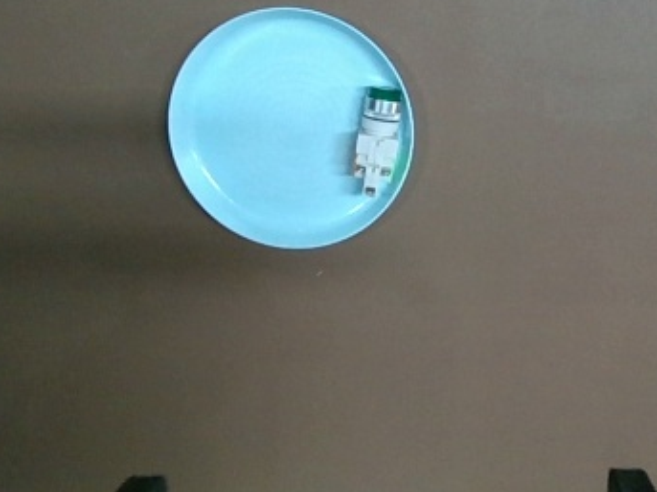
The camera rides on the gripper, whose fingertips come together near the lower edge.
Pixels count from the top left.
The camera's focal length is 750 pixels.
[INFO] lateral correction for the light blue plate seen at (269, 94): left
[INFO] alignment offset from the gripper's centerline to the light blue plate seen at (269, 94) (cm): left by 12.0; up by 11.3
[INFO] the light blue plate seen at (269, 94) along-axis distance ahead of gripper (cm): 41.3
